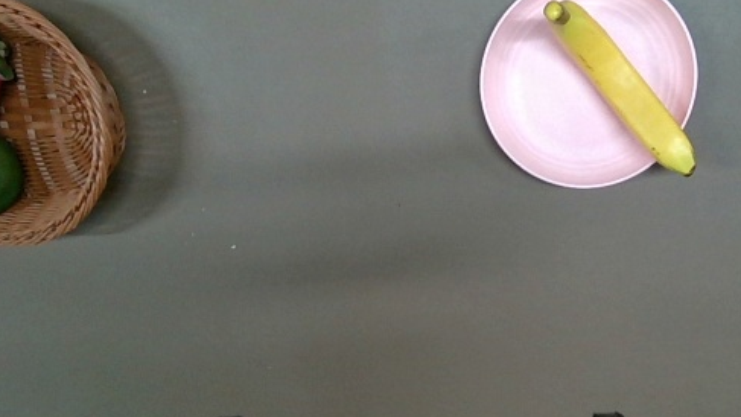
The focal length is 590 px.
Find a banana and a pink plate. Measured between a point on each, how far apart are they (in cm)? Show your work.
Banana: at (598, 55), depth ≈ 50.0 cm
Pink plate: at (548, 116), depth ≈ 56.4 cm
Gap in the image plane ≈ 5.3 cm
Depth gap = 56.4 - 50.0 = 6.4 cm
Distance = sqrt(gap in the image plane^2 + depth gap^2) = sqrt(5.3^2 + 6.4^2) = 8.3 cm
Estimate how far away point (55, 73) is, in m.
0.583
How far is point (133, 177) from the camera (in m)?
0.624
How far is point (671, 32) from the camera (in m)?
0.528
